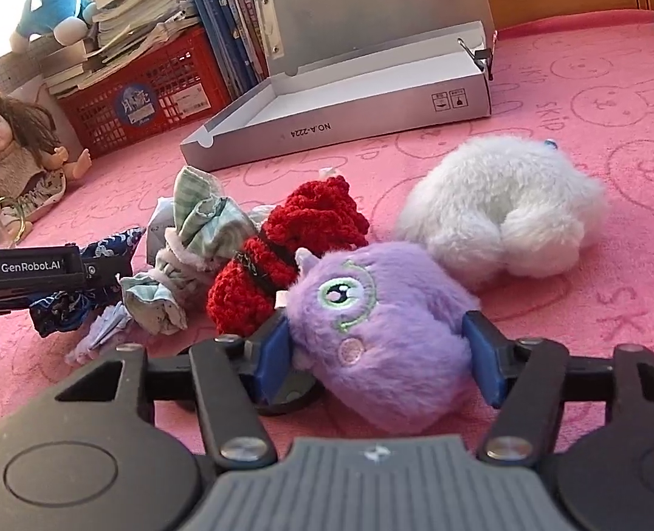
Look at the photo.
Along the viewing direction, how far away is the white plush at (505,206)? 17.3 centimetres.
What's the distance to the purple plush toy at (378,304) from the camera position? 12.6 centimetres.
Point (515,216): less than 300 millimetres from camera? Yes.
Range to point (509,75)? 37.5 centimetres.
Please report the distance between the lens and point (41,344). 29.0 centimetres.
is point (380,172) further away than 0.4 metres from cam No.
